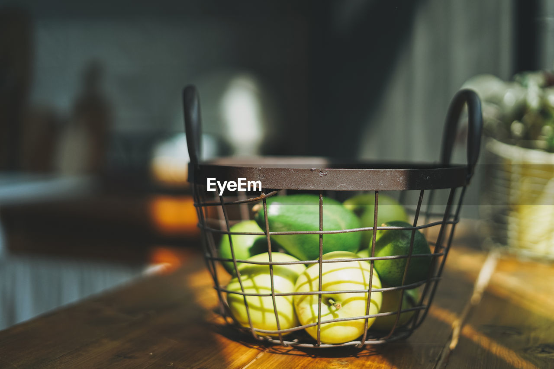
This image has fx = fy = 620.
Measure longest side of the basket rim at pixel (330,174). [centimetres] 23.8
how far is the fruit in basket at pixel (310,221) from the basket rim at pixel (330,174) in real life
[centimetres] 6.6
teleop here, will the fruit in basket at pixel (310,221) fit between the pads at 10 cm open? Yes
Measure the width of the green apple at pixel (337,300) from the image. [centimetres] 7.5
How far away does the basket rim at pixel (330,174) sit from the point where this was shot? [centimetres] 51.8
